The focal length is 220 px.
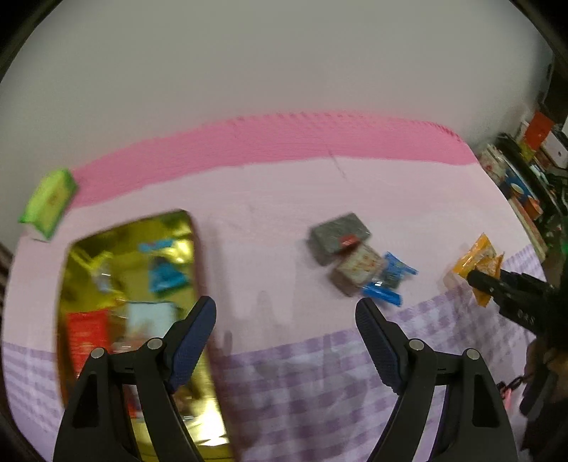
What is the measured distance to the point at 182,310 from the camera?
187mm

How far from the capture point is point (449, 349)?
168 millimetres

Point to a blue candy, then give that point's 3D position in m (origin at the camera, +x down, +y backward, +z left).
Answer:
(165, 274), at (0.033, -0.190, 0.116)

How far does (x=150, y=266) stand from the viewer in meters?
0.189

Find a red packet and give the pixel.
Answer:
[87, 338]

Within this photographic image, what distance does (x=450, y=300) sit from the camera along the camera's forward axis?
20.1 cm

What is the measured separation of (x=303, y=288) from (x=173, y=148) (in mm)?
327

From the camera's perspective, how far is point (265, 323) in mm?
189

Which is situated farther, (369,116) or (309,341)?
(369,116)

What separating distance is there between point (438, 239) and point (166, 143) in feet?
1.574

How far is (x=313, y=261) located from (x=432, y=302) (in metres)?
0.148

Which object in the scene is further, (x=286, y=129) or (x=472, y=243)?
(x=286, y=129)

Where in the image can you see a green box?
(48,204)

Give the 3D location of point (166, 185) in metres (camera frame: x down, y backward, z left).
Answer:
(-0.081, -0.282, 0.174)

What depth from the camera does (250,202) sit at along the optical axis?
0.267 metres

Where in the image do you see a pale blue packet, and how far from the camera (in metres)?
(149, 318), 0.165 metres

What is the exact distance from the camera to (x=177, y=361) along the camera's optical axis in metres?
0.063

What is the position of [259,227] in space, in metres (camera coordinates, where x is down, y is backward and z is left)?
(-0.015, -0.247, 0.028)

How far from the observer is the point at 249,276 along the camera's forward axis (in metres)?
0.213

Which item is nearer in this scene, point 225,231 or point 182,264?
point 182,264

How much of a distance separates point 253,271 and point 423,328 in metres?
0.191
